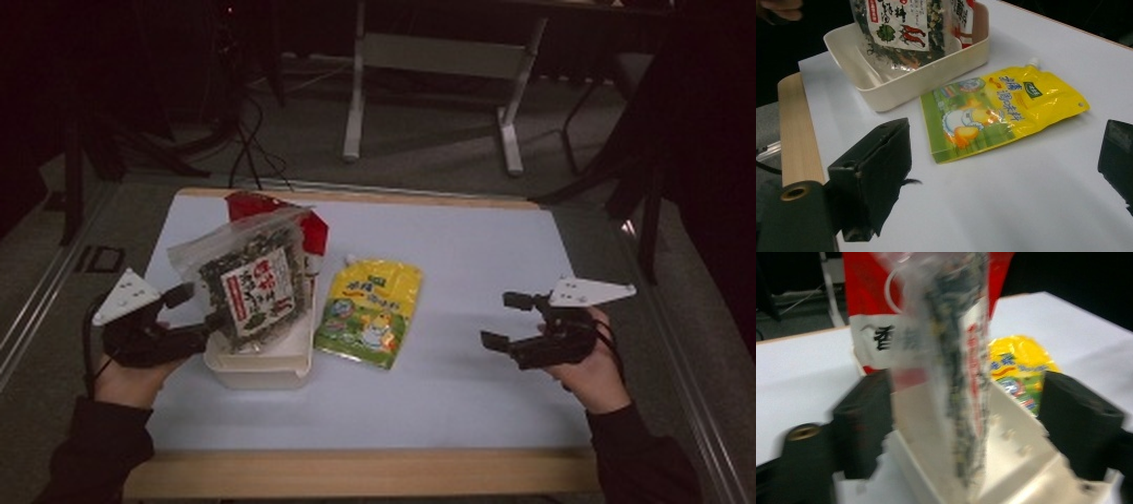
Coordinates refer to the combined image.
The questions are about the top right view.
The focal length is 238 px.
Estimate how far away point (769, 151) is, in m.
1.219
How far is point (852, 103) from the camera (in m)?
0.384
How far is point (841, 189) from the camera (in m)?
0.063
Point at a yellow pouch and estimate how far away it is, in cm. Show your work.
Position in the image: (1000, 107)
Opposite edges: (927, 130), (1068, 86)
Span in pixels = √((1068 - 927)² + (130 - 86)²) = 148 px
Actual span ≈ 20.0 cm
Depth = focal length · actual span / span in pixels = 238 · 20.0 / 148 = 32.2 cm
